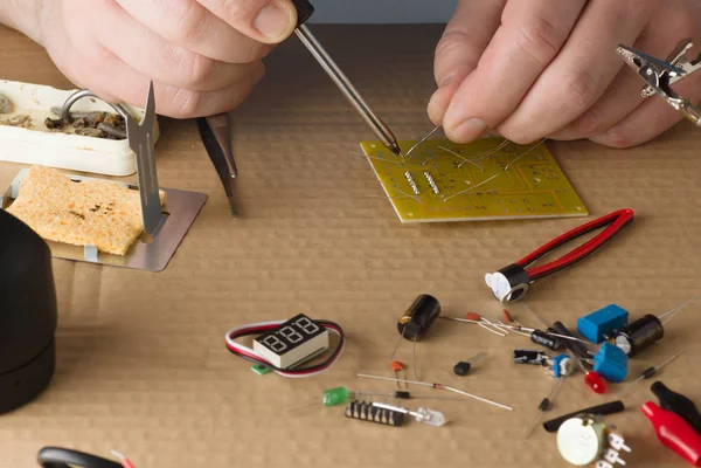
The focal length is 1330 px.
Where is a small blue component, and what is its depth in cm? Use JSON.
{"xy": [602, 323], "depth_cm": 45.2}
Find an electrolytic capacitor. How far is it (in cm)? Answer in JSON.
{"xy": [645, 331], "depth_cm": 44.9}
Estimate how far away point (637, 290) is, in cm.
47.8
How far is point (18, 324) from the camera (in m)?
0.401
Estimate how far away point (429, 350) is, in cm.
44.8
